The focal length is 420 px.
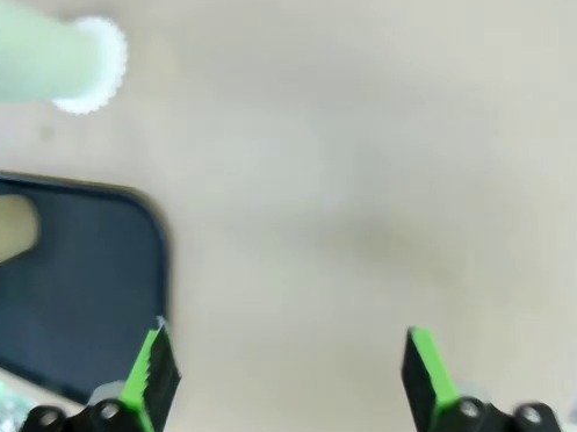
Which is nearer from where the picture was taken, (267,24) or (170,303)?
(267,24)

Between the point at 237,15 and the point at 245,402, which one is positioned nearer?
the point at 237,15

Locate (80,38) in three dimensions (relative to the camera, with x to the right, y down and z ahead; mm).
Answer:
(-182, -157, 317)

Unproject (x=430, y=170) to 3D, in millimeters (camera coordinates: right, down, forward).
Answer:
(113, -37, 322)

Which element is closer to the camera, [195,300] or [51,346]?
[195,300]

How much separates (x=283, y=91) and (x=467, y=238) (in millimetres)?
193

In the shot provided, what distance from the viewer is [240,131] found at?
1.134 feet

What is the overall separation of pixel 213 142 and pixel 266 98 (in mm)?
59

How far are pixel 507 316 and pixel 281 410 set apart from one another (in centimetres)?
23.2

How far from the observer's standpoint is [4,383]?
0.466m

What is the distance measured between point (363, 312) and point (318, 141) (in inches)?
5.92

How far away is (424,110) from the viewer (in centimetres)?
31.5

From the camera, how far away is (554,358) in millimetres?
328

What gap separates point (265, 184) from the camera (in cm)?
34.9

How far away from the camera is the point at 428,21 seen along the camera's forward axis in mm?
301

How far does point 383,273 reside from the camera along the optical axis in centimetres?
34.4

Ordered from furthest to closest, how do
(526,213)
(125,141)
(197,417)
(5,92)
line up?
1. (197,417)
2. (125,141)
3. (526,213)
4. (5,92)

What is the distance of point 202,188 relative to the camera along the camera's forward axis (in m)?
0.360

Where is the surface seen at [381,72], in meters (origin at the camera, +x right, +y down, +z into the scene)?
(0.074, -0.114, 0.316)

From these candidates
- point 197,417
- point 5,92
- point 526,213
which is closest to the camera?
point 5,92

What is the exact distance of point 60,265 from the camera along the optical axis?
0.402m

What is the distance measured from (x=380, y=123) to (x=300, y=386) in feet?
0.813

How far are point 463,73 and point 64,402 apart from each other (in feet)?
1.818
